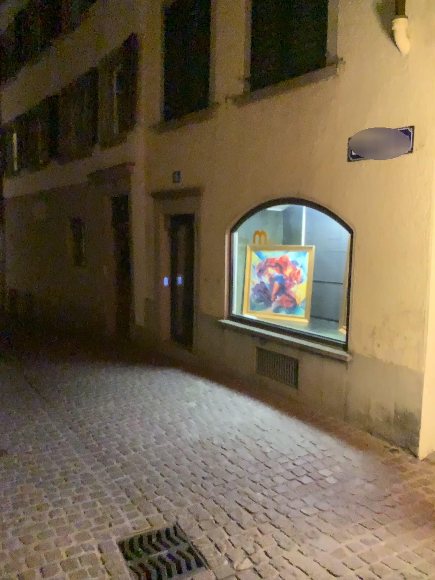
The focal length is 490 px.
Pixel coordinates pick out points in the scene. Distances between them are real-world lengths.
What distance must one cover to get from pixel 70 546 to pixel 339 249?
3.44 metres

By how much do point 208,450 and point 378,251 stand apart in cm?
219

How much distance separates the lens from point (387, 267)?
4.09m

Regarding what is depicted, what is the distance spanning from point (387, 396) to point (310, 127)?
2619mm

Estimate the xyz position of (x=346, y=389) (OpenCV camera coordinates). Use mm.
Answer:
(1203, 981, 4500)

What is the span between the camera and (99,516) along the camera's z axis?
305 cm

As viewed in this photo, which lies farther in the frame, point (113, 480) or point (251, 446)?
point (251, 446)

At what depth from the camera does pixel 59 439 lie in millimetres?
4191

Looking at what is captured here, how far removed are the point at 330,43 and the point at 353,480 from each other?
3.80 metres

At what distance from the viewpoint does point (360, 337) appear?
172 inches

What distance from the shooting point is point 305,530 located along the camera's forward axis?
2863 millimetres

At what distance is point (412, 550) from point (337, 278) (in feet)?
8.72

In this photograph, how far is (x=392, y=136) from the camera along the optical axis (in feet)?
13.0

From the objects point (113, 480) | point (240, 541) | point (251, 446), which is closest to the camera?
point (240, 541)

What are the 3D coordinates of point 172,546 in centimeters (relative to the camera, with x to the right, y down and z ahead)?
(-25, 150, 278)

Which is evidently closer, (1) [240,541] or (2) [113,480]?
(1) [240,541]

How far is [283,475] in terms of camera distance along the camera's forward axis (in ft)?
11.6

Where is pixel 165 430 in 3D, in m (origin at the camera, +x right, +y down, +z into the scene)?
(-0.46, 1.32, 4.37)

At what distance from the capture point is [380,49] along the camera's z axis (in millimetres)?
4074

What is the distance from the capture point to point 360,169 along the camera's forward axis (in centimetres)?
427

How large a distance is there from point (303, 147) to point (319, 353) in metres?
2.05

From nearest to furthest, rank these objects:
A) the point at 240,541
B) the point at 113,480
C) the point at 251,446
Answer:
1. the point at 240,541
2. the point at 113,480
3. the point at 251,446
